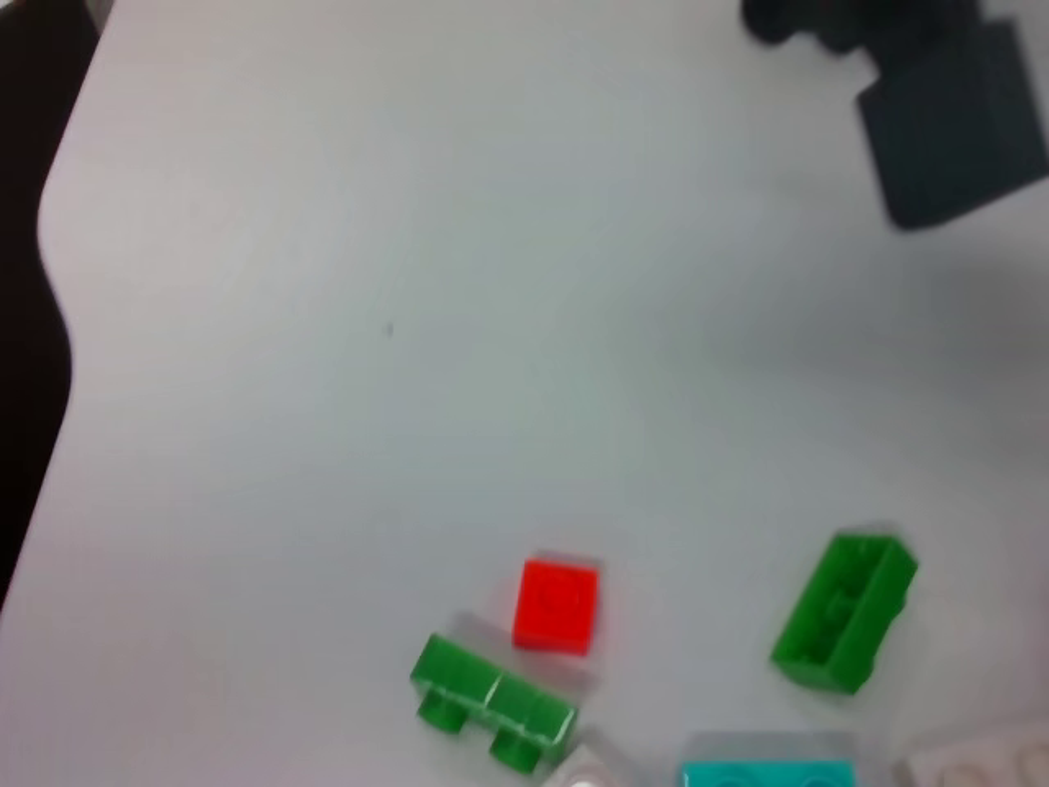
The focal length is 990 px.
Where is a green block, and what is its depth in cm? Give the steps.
Position in the image: (854, 597)
Endpoints: (810, 685), (884, 537)
Apparent size = sqrt((884 - 810)**2 + (685 - 537)**2) = 165 px
Real size ~ 3.3 cm
Distance = focal length * real size / apparent size = 990 * 3.3 / 165 = 19.8 cm
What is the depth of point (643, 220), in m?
0.254
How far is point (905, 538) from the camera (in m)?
0.216
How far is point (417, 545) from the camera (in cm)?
21.4
